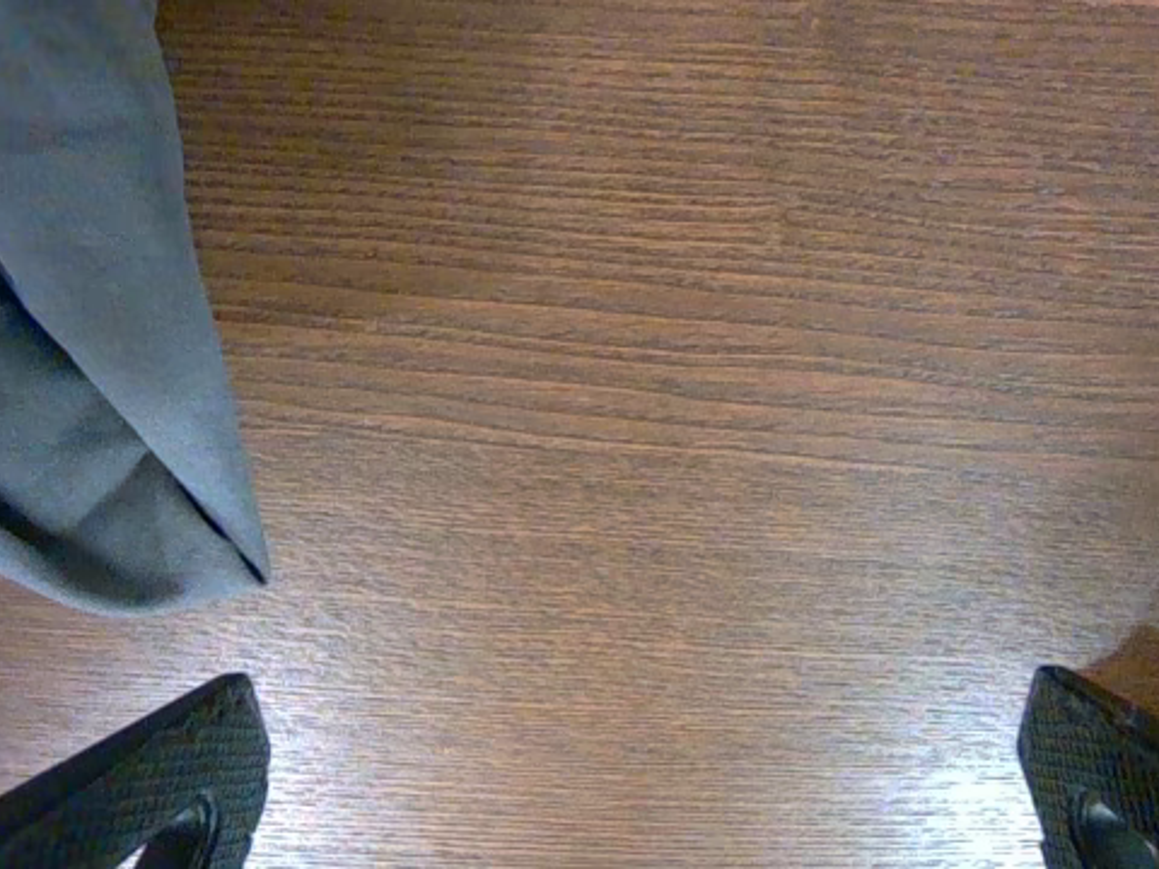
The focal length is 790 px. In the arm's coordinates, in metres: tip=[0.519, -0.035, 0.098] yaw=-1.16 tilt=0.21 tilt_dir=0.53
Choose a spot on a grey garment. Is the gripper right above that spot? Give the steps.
Grey garment: pixel (20, 363)
Going straight down, the gripper lands at: (657, 471)
Offset right in the image ≈ -0.103 m
Offset up in the image ≈ 0.036 m
Image right, in the arm's axes = (cos(yaw), sin(yaw)) = (cos(-1.16), sin(-1.16)) = (0.399, -0.917)
Image up, in the arm's axes = (-sin(yaw), cos(yaw)) = (0.917, 0.399)
Move = offset right × image right + offset up × image up = -0.103 × (0.399, -0.917) + 0.036 × (0.917, 0.399) = (-0.008, 0.109) m
Goal = tip + move = (0.519, -0.035) + (-0.008, 0.109) = (0.511, 0.074) m
Length of the move = √((-0.008)² + 0.109²) = 0.109 m
Lined up (within 0.02 m)? 0.109 ≥ 0.02, so no
